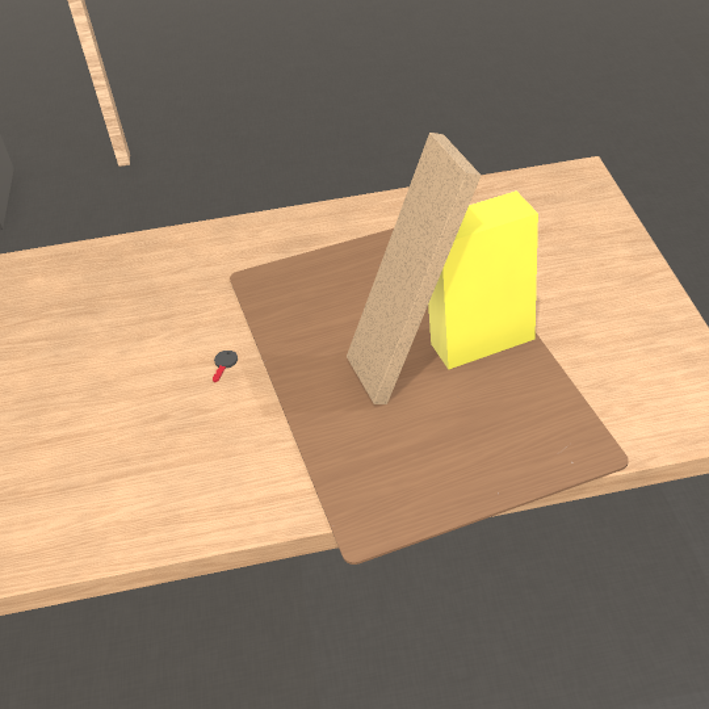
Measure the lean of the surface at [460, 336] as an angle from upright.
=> 0 deg.
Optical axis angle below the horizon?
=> 42 deg.
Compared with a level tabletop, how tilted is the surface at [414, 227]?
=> 65 deg.
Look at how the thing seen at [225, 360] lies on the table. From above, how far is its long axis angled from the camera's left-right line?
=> 74 deg.
